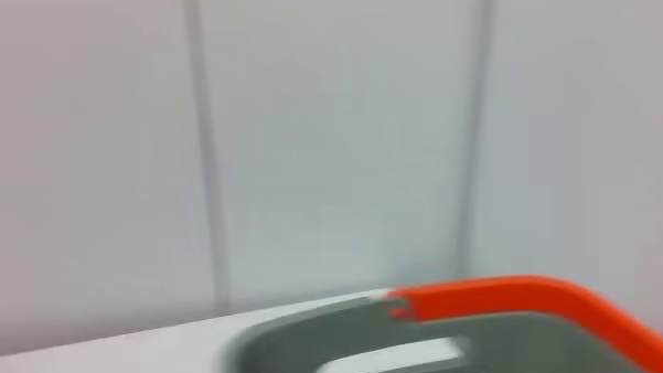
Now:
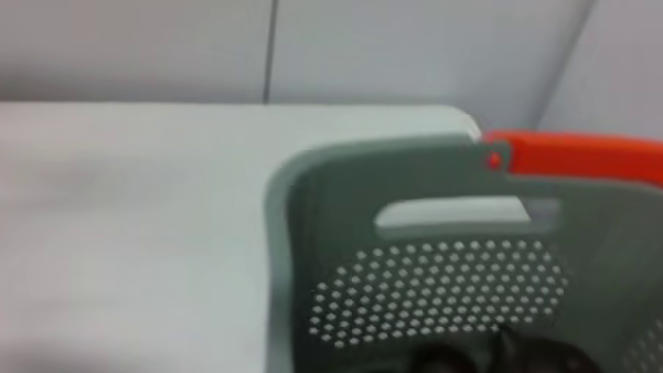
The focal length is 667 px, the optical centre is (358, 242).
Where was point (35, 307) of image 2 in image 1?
out of view
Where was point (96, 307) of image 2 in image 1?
out of view
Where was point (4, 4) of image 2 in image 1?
out of view
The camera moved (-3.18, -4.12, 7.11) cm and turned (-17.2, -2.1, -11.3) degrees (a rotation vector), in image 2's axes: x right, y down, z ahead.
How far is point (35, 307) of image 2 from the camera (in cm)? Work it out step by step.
In image 1: out of view, so can't triangulate
Estimated depth ≈ 46.1 cm
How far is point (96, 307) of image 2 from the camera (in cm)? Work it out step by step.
In image 1: out of view, so can't triangulate
Estimated depth ≈ 46.9 cm
